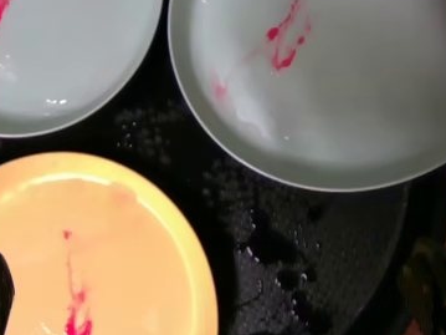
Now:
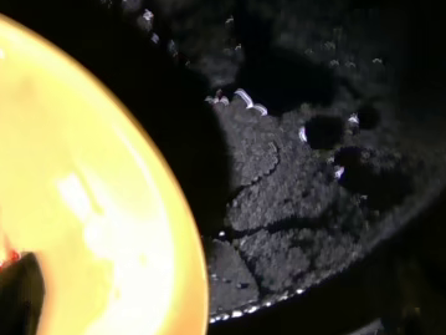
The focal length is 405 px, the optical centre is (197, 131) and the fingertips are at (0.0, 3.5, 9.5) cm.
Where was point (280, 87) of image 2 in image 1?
[268, 249]
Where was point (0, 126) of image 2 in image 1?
[115, 237]
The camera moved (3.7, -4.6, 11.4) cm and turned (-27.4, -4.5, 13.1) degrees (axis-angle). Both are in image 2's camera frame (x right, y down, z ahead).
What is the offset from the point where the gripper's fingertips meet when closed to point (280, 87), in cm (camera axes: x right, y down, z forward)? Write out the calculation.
Same point in image 1: (268, 249)
Lens distortion: small
Corrected for the turn = (268, 249) rotated by (27.4, 4.5, -13.1) degrees = (303, 30)
Shift in y = 30 - 87 = -57 px
Pixels from centre = 30 - 131 = -101 px
Depth = (focal length * move down - pixels from centre * move ahead) / shift = (405 * (-4.6) - (-101) * 11.4) / (-57) = (-1863 - (-1151.4)) / (-57) = -711.6 / (-57) = 12.5 cm
Right of the camera = (x - centre x) * depth / focal length = (280 - 197) * 12.5 / 405 = 2.6 cm
Down from the camera = (y - centre y) * depth / focal length = (87 - 131) * 12.5 / 405 = -1.4 cm
From the fingertips = (right, down, depth) - fingertips = (2.6, -1.4, 12.5) - (0.0, 3.5, 9.5) = (2.6, -4.9, 3.0) cm
Is that point where the fingertips would close? no
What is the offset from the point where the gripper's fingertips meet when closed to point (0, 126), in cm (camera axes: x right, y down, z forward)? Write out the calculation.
Same point in image 1: (115, 237)
Lens distortion: small
Corrected for the turn = (115, 237) rotated by (27.4, 4.5, -13.1) degrees = (152, 53)
Shift in x = 152 - 0 = 152 px
Pixels from centre = 152 - 197 = -45 px
Depth = (focal length * move right - pixels from centre * move ahead) / shift = (405 * 3.7 - (-45) * 11.4) / 152 = (1498.5 - (-513)) / 152 = 2011.5 / 152 = 13.2 cm
Right of the camera = (x - centre x) * depth / focal length = (0 - 197) * 13.2 / 405 = -6.4 cm
Down from the camera = (y - centre y) * depth / focal length = (126 - 131) * 13.2 / 405 = -0.2 cm
From the fingertips = (right, down, depth) - fingertips = (-6.4, -0.2, 13.2) - (0.0, 3.5, 9.5) = (-6.4, -3.7, 3.7) cm
Is that point where the fingertips would close? no
